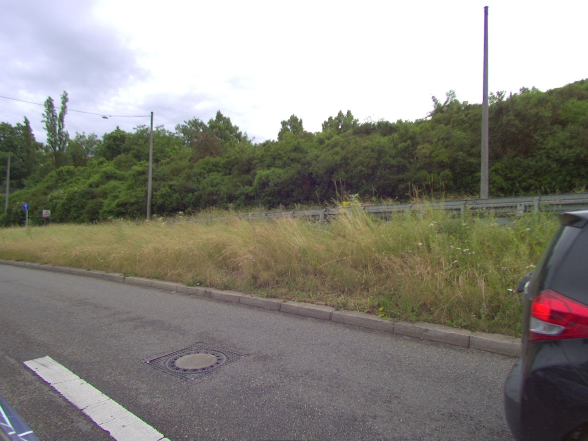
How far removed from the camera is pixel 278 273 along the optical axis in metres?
7.30

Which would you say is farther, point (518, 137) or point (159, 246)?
point (518, 137)

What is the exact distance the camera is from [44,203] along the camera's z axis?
5021 cm

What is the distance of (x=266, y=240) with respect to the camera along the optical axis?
8.72 m

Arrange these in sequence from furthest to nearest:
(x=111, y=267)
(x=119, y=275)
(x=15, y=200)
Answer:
(x=15, y=200) → (x=111, y=267) → (x=119, y=275)

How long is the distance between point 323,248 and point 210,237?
3339 millimetres

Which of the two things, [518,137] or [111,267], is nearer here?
[111,267]

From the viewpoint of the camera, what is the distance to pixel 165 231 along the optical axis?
12.5 meters

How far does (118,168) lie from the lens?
181 feet

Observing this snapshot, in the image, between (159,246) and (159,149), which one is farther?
(159,149)

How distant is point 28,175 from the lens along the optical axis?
7296cm

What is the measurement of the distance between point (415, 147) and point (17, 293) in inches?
894

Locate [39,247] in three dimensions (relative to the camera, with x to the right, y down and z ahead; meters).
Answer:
(-9.77, 1.02, 13.87)

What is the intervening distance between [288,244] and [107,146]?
242 ft

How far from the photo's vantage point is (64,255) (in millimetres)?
11855

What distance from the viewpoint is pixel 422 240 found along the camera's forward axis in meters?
6.44

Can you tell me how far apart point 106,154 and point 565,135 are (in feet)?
230

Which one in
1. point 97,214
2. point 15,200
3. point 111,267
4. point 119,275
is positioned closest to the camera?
point 119,275

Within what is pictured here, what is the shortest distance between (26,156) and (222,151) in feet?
190

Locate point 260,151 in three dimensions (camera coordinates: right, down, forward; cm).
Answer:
(-370, -735, 3994)

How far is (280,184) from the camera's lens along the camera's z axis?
30035 millimetres

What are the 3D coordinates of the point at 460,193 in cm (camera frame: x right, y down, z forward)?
(1001, -160, 2231)

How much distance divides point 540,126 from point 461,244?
59.5 ft
